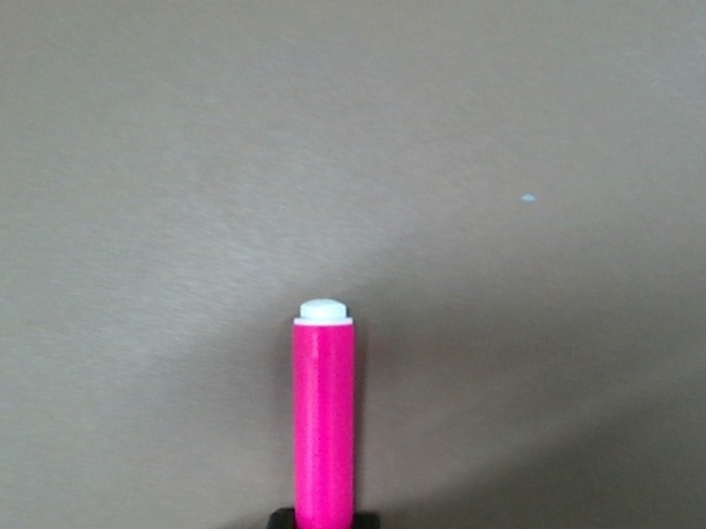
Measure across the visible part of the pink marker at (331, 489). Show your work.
True size ≈ 1.4 cm
Edges: (296, 489), (353, 489)
Size in the image = 353 − 296 = 57 px
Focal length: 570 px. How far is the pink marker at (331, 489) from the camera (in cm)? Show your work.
Distance = focal length × true size ÷ size in the image = 570 × 1.4 ÷ 57 = 14.0 cm
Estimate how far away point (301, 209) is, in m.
0.151
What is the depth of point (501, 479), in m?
0.154
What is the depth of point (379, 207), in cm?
15.1
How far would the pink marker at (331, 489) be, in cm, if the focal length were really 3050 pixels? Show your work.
Distance = focal length × true size ÷ size in the image = 3050 × 1.4 ÷ 57 = 74.9 cm
